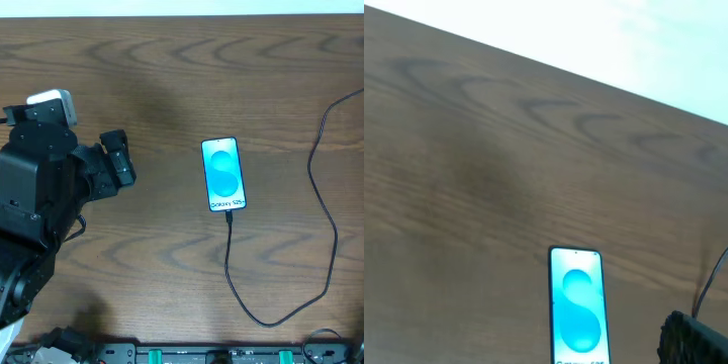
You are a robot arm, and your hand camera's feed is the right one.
[request] Robot, how far forward along the gripper's pointing direction is the phone near (575, 312) from your fingertips? [centimetres] Answer in a sentence.
[reply] The forward distance from the fingertips along the tool axis to the phone near (575, 312) is 28.2 cm.
[request] What lateral correction lines the TCP up with the phone near (575, 312)? [centimetres] Answer in a sentence.
[reply] The lateral shift required before the jaws line up with the phone near (575, 312) is 9.7 cm to the right.
